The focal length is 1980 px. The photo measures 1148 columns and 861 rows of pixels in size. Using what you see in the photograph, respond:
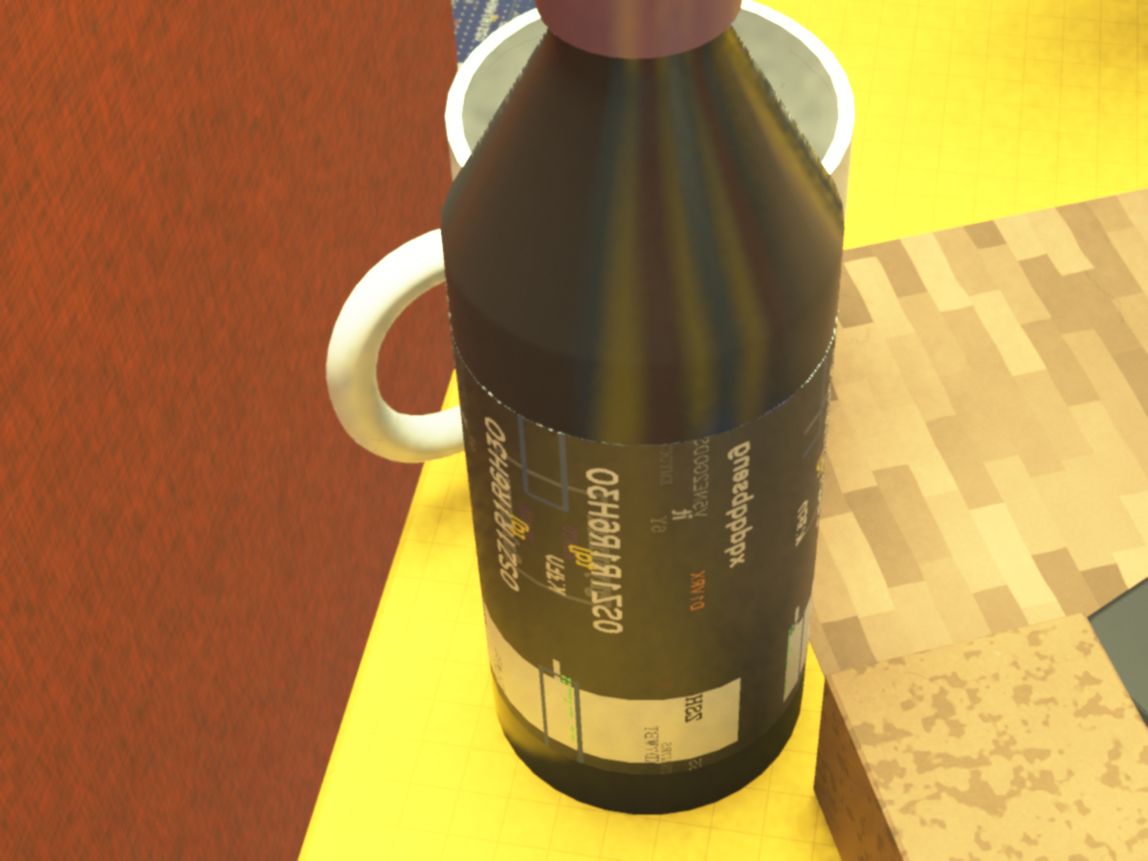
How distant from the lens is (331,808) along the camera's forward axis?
39.3cm

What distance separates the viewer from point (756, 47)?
425 millimetres

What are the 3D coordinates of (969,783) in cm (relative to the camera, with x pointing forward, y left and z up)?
(34.5, -6.9, -6.1)

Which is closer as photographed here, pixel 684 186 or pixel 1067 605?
pixel 684 186

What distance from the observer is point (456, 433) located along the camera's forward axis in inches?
16.77

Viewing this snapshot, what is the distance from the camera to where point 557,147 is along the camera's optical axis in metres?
0.288

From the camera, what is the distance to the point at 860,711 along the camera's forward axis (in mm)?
356

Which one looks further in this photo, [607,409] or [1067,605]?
[1067,605]

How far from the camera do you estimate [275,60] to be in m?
1.088

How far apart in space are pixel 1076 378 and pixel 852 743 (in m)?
0.147

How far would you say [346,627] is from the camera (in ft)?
4.540

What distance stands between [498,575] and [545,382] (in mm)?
63

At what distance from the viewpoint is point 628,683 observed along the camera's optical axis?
1.169 ft

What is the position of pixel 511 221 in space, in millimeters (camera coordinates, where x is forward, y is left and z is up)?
(296, 9, 31)

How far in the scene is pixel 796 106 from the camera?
0.425 meters

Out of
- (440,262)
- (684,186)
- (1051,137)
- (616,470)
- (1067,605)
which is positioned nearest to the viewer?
(684,186)

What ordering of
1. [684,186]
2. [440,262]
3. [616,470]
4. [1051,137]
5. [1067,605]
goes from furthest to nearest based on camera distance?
[1051,137] > [1067,605] > [440,262] > [616,470] > [684,186]

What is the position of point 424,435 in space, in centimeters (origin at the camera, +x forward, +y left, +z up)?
(42.1, 3.2, -0.1)

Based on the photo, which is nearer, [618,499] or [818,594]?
[618,499]

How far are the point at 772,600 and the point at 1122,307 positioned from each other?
0.171 metres

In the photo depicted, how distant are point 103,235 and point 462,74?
0.509 m

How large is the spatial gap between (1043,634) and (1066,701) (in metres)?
0.015
